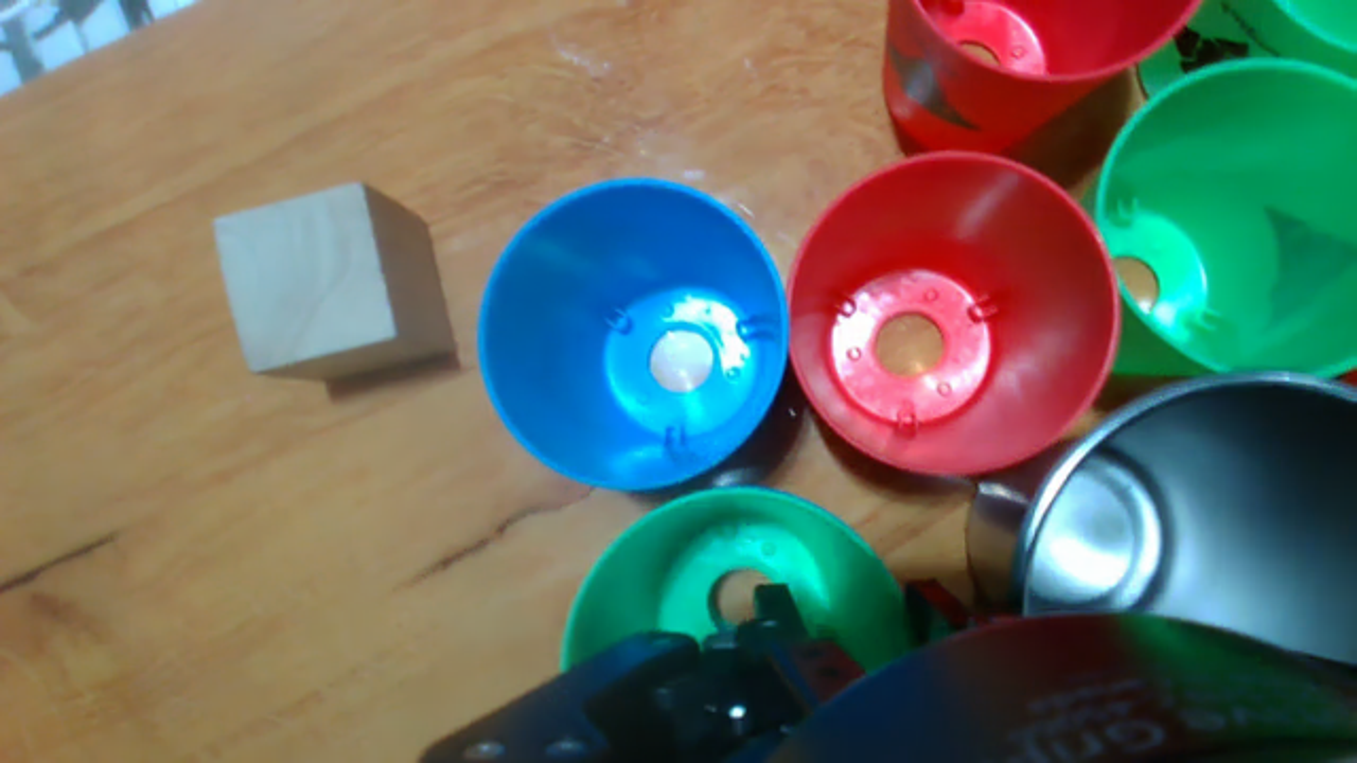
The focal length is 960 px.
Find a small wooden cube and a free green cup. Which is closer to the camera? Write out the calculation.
Small wooden cube: at (327, 253), depth ~ 28.1 cm
Free green cup: at (1264, 32), depth ~ 23.5 cm
Depths: 23.5 < 28.1
Closer to the camera: free green cup
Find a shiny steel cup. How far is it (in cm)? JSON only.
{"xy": [1184, 520], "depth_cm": 29.6}
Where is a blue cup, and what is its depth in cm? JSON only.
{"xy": [632, 310], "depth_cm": 32.3}
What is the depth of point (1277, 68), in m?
0.23
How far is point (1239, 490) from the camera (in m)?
0.26
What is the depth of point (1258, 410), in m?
0.21
